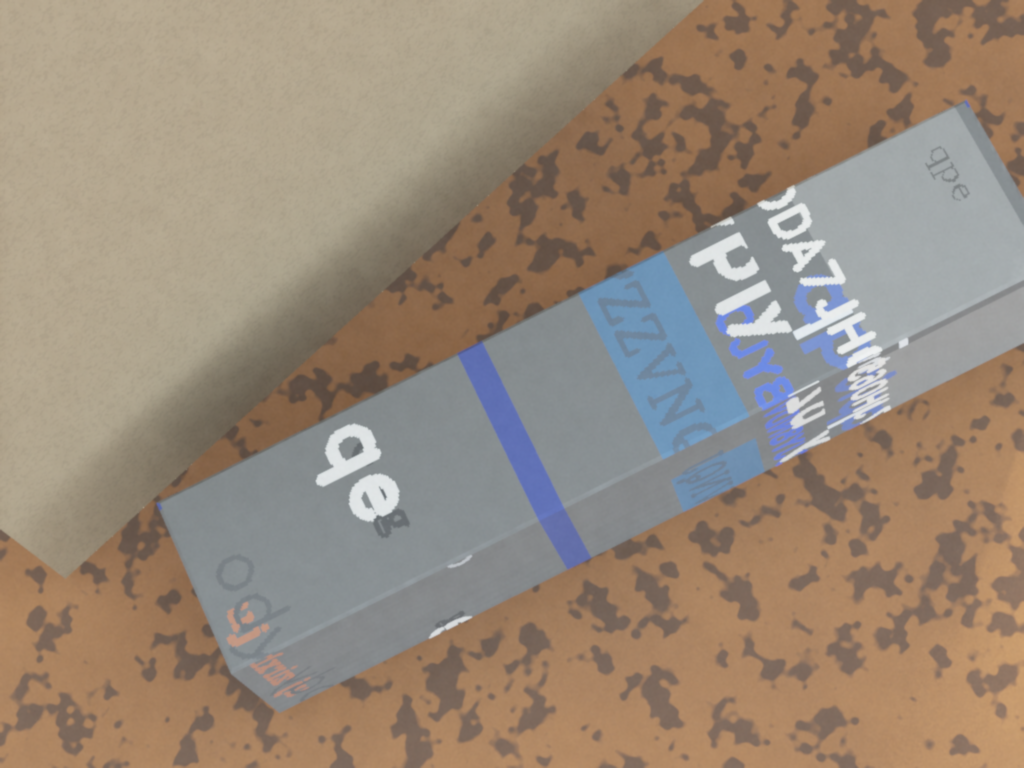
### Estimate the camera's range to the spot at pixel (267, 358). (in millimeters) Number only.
635

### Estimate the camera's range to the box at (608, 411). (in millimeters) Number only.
590

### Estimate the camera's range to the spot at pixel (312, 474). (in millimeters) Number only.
596

